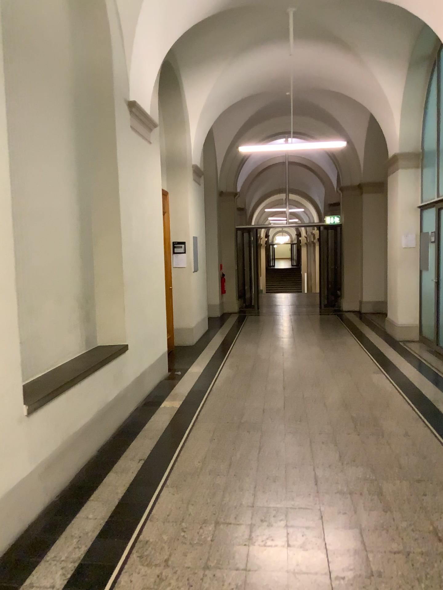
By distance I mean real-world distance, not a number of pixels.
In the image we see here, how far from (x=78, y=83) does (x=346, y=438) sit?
3.82 metres

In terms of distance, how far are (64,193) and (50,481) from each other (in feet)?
7.19

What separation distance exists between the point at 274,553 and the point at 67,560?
1.06 metres

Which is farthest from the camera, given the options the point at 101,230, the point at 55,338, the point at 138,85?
the point at 138,85

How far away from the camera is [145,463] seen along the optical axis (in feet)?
11.9

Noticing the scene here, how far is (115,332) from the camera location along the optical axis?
461 centimetres

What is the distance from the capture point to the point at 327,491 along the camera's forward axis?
3.12 m

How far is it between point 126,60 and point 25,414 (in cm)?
346

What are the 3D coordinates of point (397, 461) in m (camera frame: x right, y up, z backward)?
(1.27, -1.24, -3.53)

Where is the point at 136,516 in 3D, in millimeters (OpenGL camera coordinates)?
(-498, -1345, -2889)

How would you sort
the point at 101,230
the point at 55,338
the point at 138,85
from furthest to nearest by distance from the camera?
the point at 138,85
the point at 101,230
the point at 55,338

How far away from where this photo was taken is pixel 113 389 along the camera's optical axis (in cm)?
437

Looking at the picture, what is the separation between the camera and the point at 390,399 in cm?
490

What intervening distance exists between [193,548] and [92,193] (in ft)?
10.3

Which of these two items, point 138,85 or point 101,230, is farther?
point 138,85

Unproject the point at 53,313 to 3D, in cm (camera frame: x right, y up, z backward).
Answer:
(-125, -19, -367)

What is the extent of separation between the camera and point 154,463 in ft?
11.9

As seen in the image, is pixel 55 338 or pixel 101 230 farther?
pixel 101 230

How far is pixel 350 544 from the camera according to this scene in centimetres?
257

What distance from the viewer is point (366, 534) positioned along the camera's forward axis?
2.65 m

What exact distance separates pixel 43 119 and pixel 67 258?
1.08 m

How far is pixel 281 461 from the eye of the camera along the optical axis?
358cm
